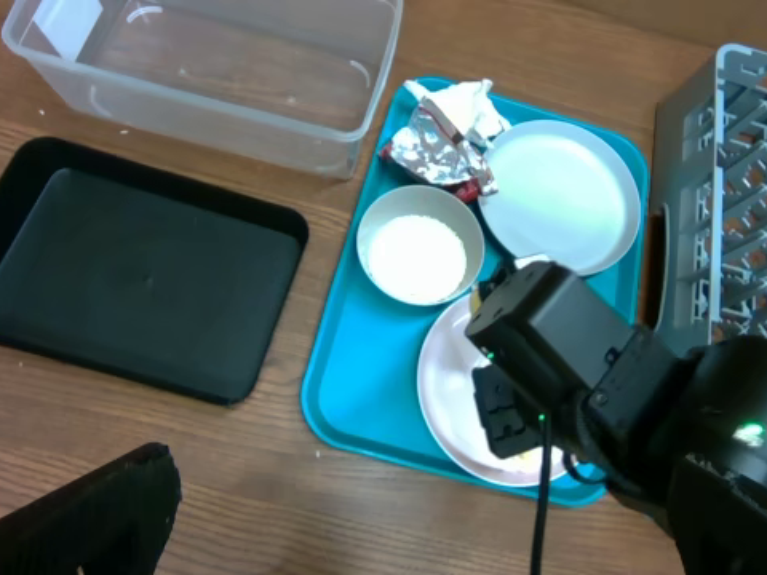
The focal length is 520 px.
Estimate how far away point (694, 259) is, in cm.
49.8
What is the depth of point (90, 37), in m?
0.526
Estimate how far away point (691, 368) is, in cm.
25.0
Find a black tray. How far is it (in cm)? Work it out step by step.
Pixel: (120, 270)
Edges: (87, 367), (148, 167)
Size in the image = √((148 − 87)² + (367 − 167)²) = 209 px
Real size ≈ 19.3 cm
Distance from the camera = focal length × real size / size in the image = 520 × 19.3 / 209 = 48.0 cm
